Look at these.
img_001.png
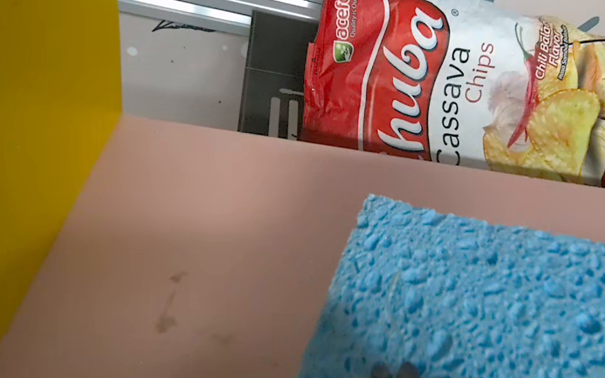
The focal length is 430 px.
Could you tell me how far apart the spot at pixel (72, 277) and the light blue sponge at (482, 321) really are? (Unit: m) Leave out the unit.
0.118
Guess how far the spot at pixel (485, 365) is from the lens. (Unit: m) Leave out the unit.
0.097
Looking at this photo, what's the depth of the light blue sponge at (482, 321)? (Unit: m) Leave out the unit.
0.102
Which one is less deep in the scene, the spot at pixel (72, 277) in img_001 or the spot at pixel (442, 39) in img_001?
spot at pixel (72, 277) in img_001
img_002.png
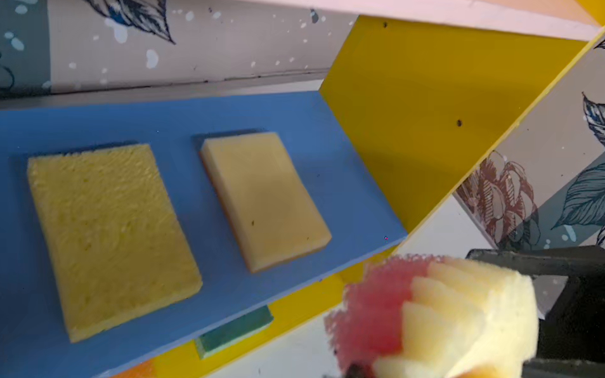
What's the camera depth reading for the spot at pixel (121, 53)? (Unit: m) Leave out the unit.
0.604
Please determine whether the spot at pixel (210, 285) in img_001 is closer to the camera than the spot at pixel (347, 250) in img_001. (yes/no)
no
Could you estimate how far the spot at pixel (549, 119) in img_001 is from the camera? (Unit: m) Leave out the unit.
0.302
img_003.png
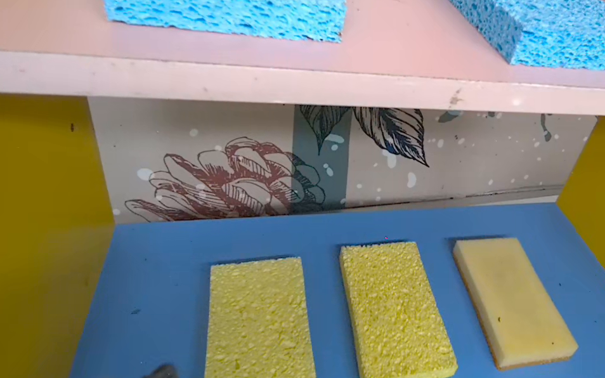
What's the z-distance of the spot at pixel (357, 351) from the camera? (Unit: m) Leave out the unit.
0.354
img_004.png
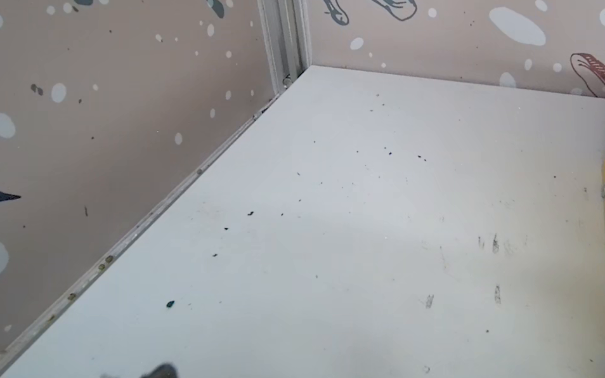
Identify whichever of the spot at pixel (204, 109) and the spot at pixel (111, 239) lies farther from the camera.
spot at pixel (204, 109)
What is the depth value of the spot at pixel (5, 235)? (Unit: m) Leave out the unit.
0.324
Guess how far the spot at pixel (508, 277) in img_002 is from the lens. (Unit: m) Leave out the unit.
0.110
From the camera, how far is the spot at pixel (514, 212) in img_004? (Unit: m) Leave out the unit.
0.282
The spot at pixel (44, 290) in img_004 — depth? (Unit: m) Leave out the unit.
0.356
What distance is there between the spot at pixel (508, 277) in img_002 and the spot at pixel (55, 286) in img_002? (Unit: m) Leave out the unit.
0.288
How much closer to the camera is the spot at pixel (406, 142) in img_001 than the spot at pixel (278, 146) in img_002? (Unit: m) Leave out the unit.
0.136
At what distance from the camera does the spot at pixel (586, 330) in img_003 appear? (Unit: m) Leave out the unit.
0.371
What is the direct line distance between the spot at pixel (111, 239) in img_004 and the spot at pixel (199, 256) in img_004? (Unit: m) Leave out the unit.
0.125
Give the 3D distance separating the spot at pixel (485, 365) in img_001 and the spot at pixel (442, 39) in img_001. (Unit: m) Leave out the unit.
0.229
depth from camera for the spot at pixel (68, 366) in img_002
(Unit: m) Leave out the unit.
0.291
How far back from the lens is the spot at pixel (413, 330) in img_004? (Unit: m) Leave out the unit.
0.234
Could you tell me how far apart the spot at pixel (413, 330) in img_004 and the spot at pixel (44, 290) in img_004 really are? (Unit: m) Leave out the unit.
0.267
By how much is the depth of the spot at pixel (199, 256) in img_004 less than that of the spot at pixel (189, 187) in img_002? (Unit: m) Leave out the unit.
0.078
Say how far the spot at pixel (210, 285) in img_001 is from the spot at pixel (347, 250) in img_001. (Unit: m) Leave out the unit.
0.050
